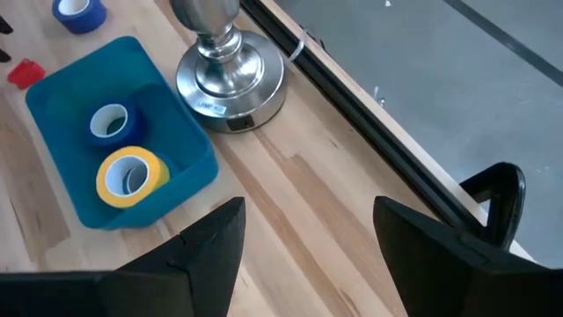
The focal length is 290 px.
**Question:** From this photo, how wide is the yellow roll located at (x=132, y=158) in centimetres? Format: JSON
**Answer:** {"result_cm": 6.2}

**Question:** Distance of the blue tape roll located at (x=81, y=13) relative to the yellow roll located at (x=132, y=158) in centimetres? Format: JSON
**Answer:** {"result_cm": 26.5}

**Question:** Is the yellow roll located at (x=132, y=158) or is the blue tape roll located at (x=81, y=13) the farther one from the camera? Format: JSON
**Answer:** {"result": "blue tape roll"}

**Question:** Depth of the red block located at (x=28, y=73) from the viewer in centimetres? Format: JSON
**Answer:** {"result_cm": 37.0}

